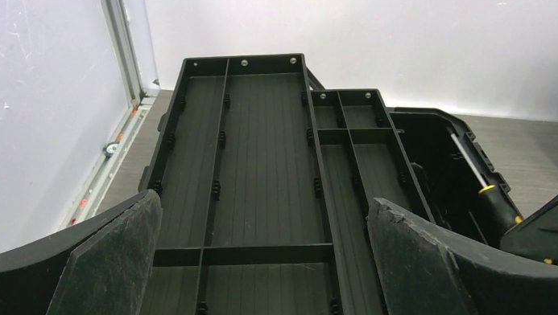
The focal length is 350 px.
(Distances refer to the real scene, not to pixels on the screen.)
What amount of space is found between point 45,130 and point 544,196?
0.781 metres

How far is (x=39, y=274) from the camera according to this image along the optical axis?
2.69 inches

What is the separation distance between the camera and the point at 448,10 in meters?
0.622

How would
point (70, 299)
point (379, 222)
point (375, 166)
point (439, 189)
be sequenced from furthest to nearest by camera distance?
point (439, 189)
point (375, 166)
point (379, 222)
point (70, 299)

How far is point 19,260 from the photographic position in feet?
0.242

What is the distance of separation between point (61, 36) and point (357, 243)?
497mm

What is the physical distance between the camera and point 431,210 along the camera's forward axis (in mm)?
535

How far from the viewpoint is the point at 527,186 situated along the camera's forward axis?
1.942 ft

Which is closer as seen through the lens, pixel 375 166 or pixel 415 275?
pixel 415 275

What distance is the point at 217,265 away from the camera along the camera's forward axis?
0.262m

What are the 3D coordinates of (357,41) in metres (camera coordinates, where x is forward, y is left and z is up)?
(0.669, -0.150, 0.222)

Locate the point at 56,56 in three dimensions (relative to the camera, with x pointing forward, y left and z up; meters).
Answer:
(0.489, 0.319, 0.145)

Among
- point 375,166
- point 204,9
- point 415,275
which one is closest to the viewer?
point 415,275

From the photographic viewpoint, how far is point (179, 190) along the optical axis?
1.038 ft

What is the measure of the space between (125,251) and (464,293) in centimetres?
9.5

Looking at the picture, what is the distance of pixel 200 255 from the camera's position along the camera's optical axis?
0.800 feet

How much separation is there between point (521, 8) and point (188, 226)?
676mm

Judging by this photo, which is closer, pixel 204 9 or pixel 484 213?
pixel 484 213

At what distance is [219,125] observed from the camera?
0.349 metres

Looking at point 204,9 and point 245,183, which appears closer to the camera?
point 245,183

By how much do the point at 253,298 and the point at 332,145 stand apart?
23.7 cm

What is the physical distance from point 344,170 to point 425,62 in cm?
41.0

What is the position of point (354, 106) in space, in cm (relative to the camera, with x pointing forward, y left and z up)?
(49.6, -10.7, 7.2)
